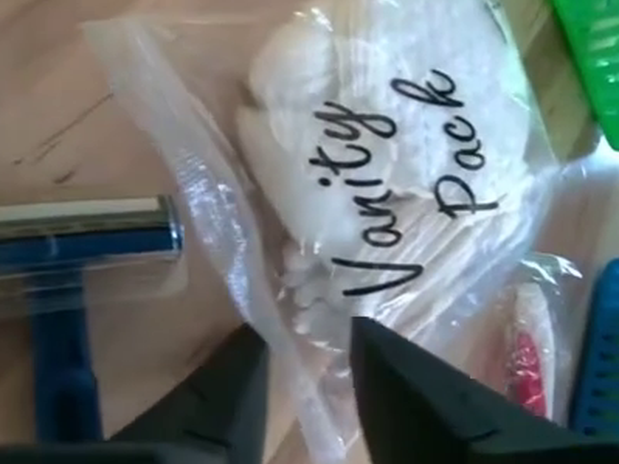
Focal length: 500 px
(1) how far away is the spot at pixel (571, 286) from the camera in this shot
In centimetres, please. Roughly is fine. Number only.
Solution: 20
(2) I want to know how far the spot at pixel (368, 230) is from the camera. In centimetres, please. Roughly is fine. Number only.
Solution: 10
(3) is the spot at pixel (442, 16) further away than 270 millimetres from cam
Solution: No
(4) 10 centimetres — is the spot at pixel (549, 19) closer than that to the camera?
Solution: No
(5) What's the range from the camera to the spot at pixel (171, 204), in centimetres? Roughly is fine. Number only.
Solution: 9
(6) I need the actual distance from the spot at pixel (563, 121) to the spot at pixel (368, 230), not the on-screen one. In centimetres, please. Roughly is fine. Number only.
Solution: 14
